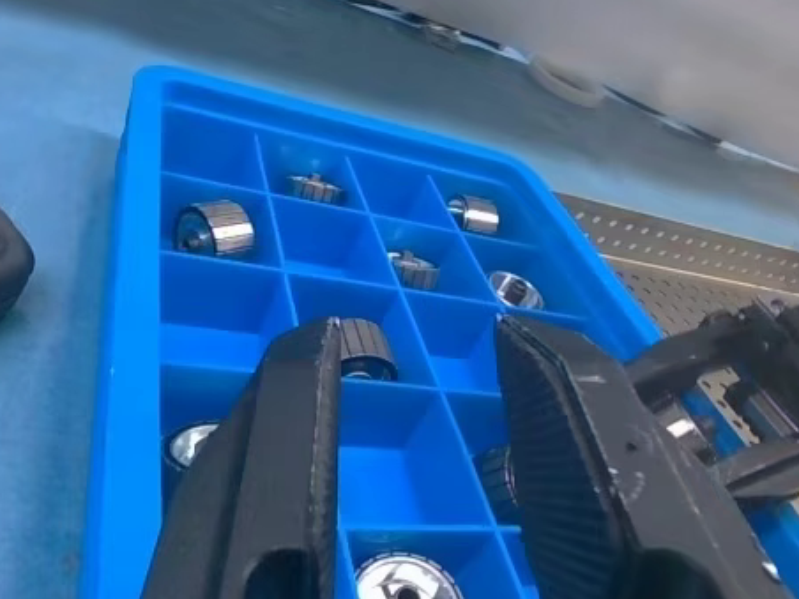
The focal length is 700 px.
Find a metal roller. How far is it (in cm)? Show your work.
Pixel: (213, 228)
Opposite edges: (175, 227), (253, 227)
Size in the image = 253 - 175 = 78 px
Real size ≈ 3.2 cm
Depth = focal length * real size / size in the image = 700 * 3.2 / 78 = 28.7 cm
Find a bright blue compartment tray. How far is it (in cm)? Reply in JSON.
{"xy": [193, 322], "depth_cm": 26.7}
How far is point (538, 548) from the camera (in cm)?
7.7
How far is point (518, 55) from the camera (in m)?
0.787
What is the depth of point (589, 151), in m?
0.649
